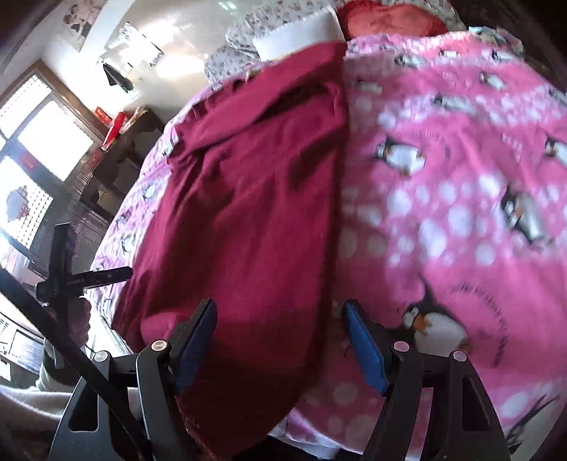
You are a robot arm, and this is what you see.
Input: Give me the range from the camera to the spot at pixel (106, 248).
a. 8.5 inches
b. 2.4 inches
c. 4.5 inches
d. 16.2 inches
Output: d. 16.2 inches
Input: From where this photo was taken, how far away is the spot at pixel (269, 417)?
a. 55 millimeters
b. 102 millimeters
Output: b. 102 millimeters
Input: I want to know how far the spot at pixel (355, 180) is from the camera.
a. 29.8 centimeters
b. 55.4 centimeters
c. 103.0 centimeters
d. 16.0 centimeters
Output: d. 16.0 centimeters
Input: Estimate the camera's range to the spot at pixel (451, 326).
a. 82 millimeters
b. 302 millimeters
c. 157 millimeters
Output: a. 82 millimeters
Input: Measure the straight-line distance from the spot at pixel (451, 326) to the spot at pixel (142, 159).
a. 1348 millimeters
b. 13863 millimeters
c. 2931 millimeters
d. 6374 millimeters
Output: c. 2931 millimeters
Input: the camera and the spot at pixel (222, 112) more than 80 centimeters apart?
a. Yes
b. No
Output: b. No
